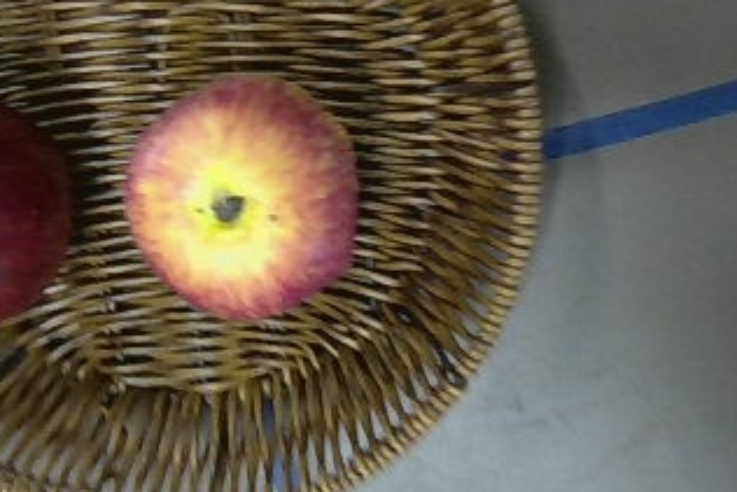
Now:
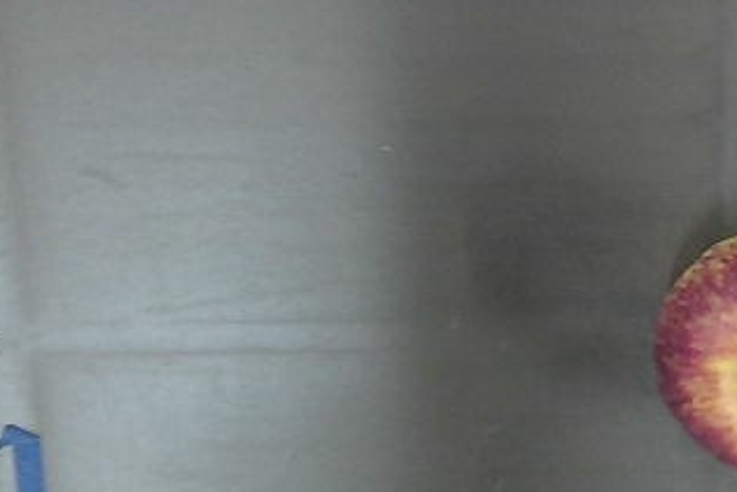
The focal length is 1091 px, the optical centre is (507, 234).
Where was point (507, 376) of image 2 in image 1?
out of view
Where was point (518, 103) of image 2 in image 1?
out of view
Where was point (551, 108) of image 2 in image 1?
out of view
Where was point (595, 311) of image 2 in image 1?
out of view
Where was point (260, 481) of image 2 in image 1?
out of view
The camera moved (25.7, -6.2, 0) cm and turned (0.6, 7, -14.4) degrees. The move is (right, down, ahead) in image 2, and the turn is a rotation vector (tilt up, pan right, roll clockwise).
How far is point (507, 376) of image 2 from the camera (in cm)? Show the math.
Same point in image 1: out of view, so can't triangulate
Estimated depth ≈ 36.6 cm
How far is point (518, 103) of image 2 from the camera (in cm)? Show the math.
Same point in image 1: out of view, so can't triangulate
Estimated depth ≈ 34.6 cm
